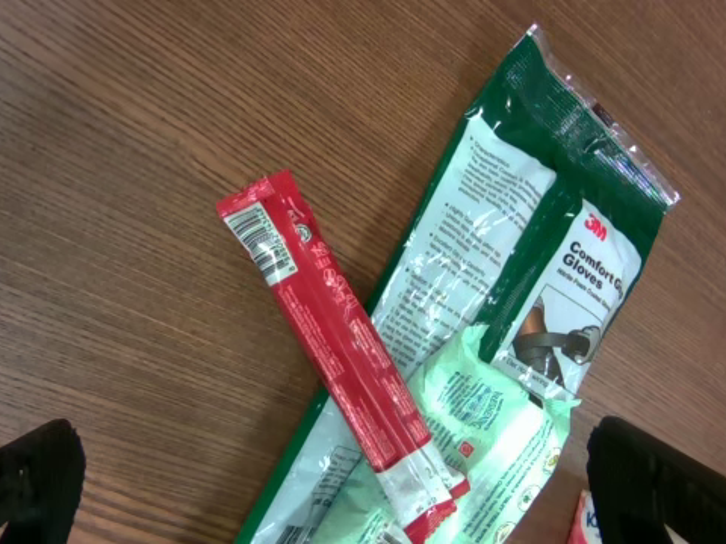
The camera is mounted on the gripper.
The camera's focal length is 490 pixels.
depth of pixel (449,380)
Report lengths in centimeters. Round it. 20 cm
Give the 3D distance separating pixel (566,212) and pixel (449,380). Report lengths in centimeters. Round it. 10 cm
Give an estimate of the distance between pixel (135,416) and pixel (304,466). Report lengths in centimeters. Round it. 7 cm
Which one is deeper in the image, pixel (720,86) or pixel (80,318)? Pixel (720,86)
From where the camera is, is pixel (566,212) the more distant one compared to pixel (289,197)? Yes
